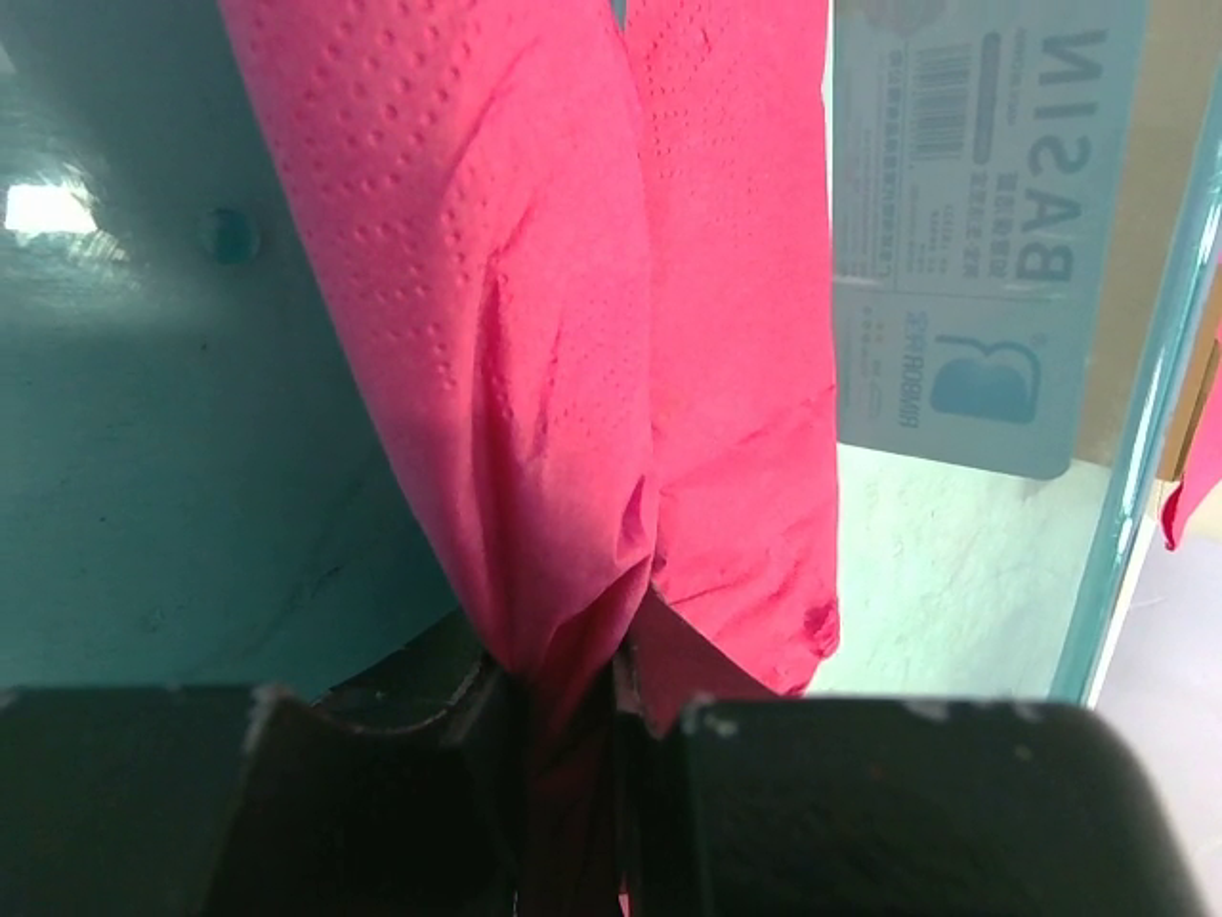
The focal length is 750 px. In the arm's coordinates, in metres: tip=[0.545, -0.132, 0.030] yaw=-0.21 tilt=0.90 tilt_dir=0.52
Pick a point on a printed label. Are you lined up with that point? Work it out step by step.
Printed label: at (982, 109)
Where the gripper would land, going straight down: (549, 537)
Gap right in the picture ~ 0.055 m
Gap up in the picture ~ 0.081 m
Picture right, in the arm's axes = (cos(yaw), sin(yaw)) = (cos(-0.21), sin(-0.21)) = (0.978, -0.208)
Picture up, in the arm's axes = (-sin(yaw), cos(yaw)) = (0.208, 0.978)
Move = gap right * picture right + gap up * picture up = 0.055 * (0.978, -0.208) + 0.081 * (0.208, 0.978) = (0.071, 0.068) m
Goal = tip + move = (0.545, -0.132) + (0.071, 0.068) = (0.616, -0.064) m
Length of the move = sqrt(0.071**2 + 0.068**2) = 0.098 m
Lined up (within 0.02 m)? 0.098 >= 0.02, so no
